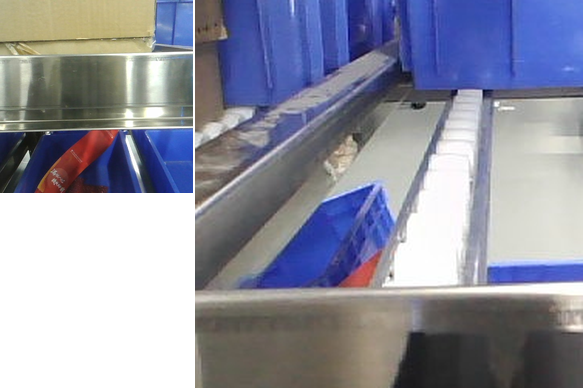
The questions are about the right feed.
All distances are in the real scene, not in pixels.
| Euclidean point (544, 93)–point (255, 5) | 27 cm |
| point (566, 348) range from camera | 10 cm |
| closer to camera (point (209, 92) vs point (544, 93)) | point (209, 92) |
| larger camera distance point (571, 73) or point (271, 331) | point (571, 73) |
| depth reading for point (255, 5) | 58 cm |
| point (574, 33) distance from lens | 65 cm |
